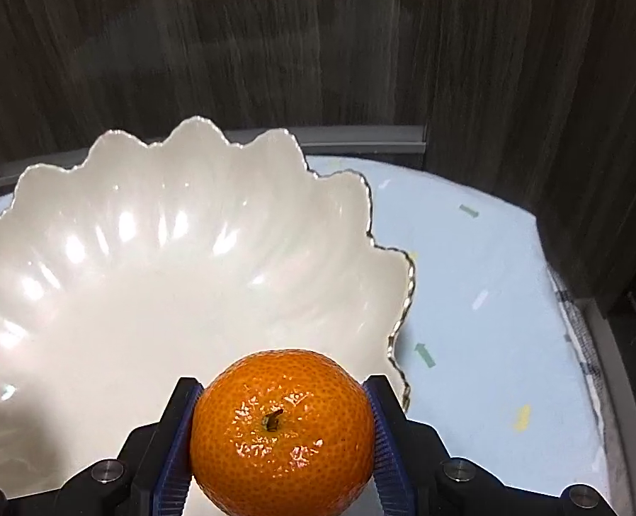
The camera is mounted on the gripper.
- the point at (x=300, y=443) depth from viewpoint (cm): 8.3
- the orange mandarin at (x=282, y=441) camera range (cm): 8.3
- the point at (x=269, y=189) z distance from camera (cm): 25.5
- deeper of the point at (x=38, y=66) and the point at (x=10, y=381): point at (x=38, y=66)
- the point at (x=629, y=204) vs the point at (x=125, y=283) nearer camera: point at (x=125, y=283)
